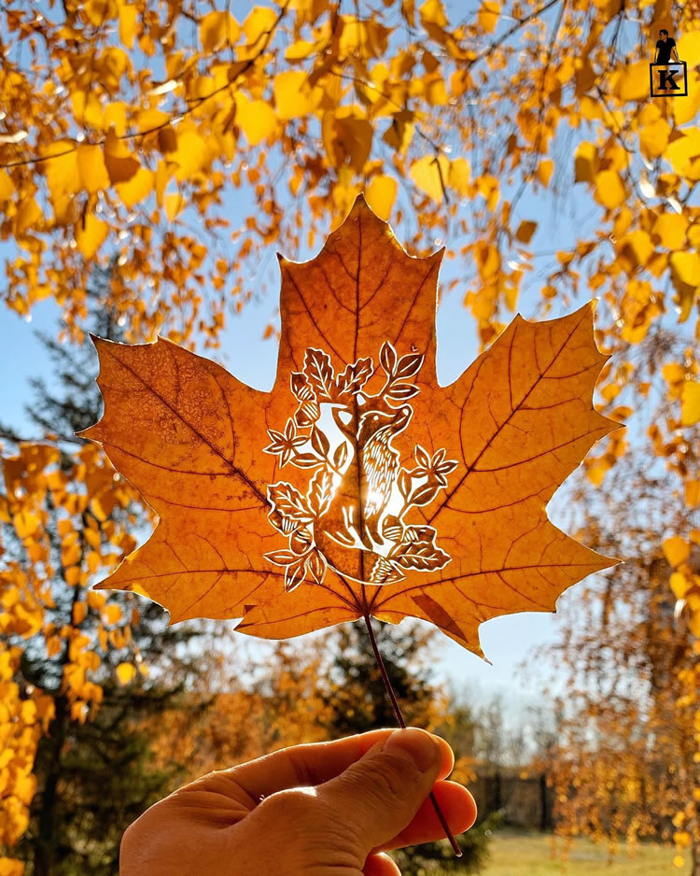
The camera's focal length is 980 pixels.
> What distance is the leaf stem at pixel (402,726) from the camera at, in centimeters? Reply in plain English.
In this image, the depth of the leaf stem at pixel (402,726) is roughly 31.3 centimeters.
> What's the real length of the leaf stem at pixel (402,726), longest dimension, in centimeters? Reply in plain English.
The real-world length of the leaf stem at pixel (402,726) comes to approximately 8.0 centimeters.
